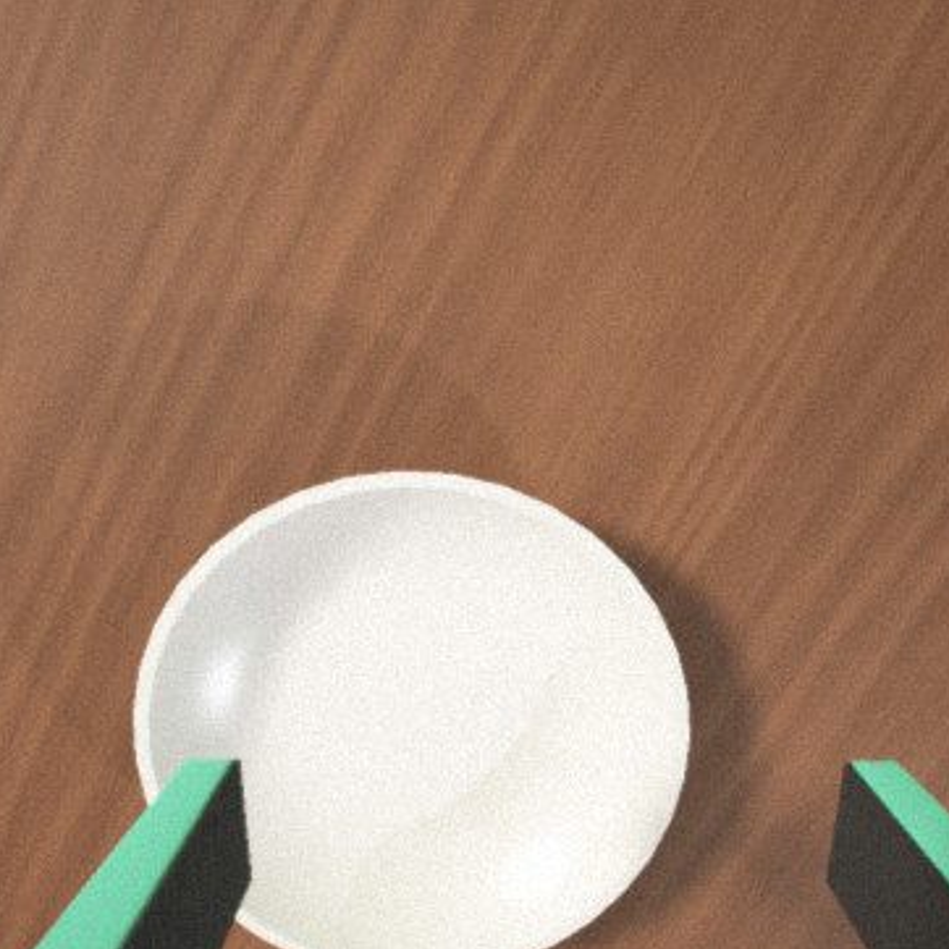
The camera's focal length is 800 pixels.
Operator: What's the approach distance from the fingertips to the bowl at x=420, y=719?
A. 8.7 centimeters
B. 4.3 centimeters
Robot: A.
Operator: So if I just push forward from here, do I pass within 3.8 centimeters of the spot at pixel x=381, y=187?
A. Yes
B. No
Robot: B.
Operator: How much should the hand move in the plane at right angles to the fingers to point right at the spot at pixel x=905, y=85?
A. left 7.9 centimeters, up 10.6 centimeters
B. left 7.9 centimeters, down 10.6 centimeters
C. right 7.9 centimeters, up 10.6 centimeters
D. right 7.9 centimeters, down 10.6 centimeters
Robot: C.
Operator: Determine if the end effector, advanced 20 centimeters along its pointing direction, would still be short of the spot at pixel x=905, y=85.
A. No
B. Yes
Robot: A.
Operator: Find the depth of the spot at pixel x=381, y=187.
A. 9.7 centimeters
B. 16.6 centimeters
Robot: B.
Operator: left/right distance from the fingertips to the bowl at x=420, y=719
A. left 2.3 centimeters
B. right 2.3 centimeters
Robot: A.
